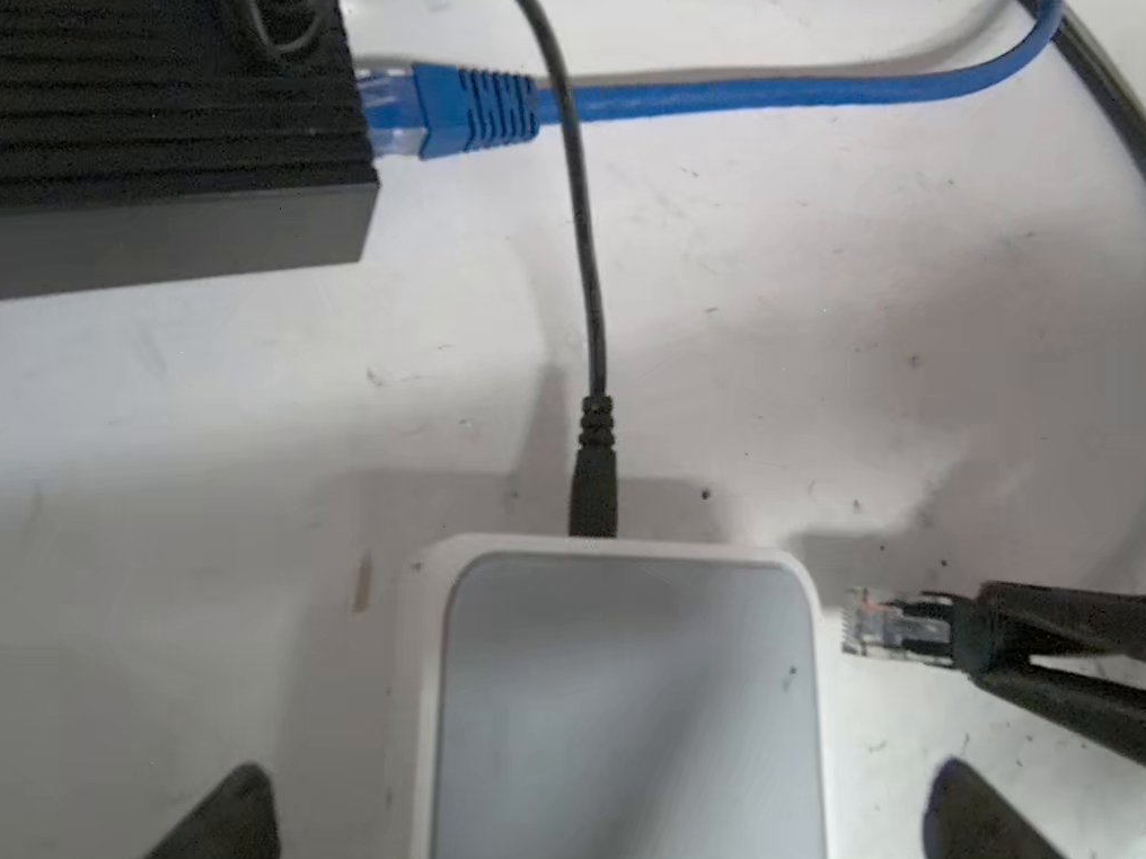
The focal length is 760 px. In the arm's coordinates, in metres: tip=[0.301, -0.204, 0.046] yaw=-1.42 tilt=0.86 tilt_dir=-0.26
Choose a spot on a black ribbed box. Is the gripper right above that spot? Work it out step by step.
Black ribbed box: pixel (32, 132)
Spot straight below the gripper: (545, 782)
Error right in the picture ≈ -0.072 m
Error up in the picture ≈ 0.075 m
Picture right, in the arm's axes = (cos(yaw), sin(yaw)) = (cos(-1.42), sin(-1.42)) = (0.150, -0.989)
Picture up, in the arm's axes = (-sin(yaw), cos(yaw)) = (0.989, 0.150)
Move = error right × picture right + error up × picture up = -0.072 × (0.150, -0.989) + 0.075 × (0.989, 0.150) = (0.063, 0.082) m
Goal = tip + move = (0.301, -0.204) + (0.063, 0.082) = (0.364, -0.122) m
Distance to move = √(0.063² + 0.082²) = 0.103 m
Lined up (within 0.02 m)? 0.103 ≥ 0.02, so no
